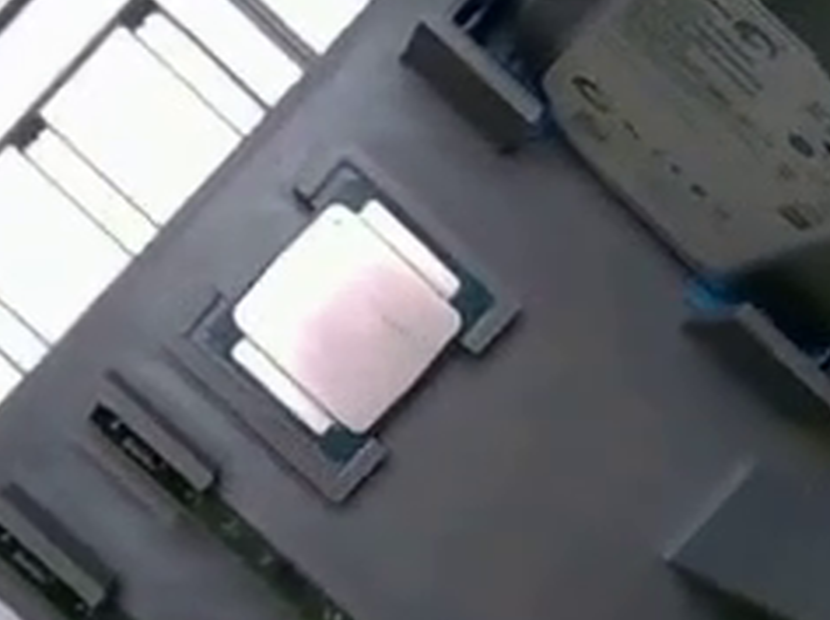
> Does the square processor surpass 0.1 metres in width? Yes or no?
no
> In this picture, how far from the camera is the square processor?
0.316 metres
